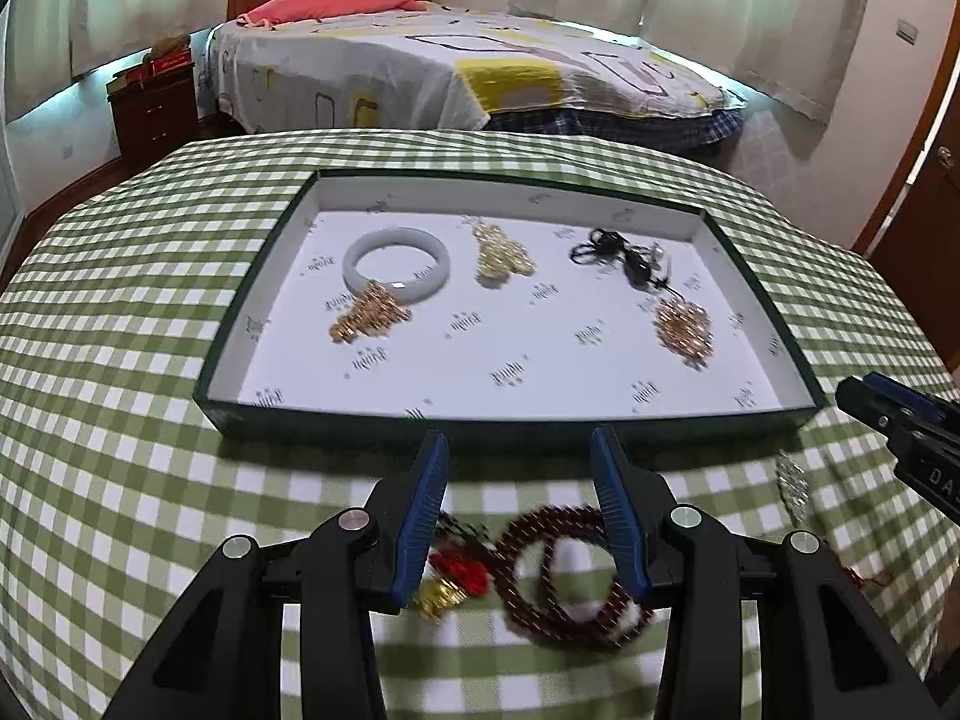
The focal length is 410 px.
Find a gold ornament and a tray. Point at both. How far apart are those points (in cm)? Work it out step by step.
Gold ornament: at (375, 311), depth ≈ 21.5 cm
Tray: at (554, 353), depth ≈ 22.8 cm
Offset in the image plane ≈ 10.1 cm
Depth offset = 22.8 − 21.5 = 1.3 cm
Total distance = √(offset in the image plane² + depth offset²) = √(10.1² + 1.3²) = 10.2 cm
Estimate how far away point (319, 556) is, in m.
0.064
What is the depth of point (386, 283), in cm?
22.6
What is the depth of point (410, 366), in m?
0.205
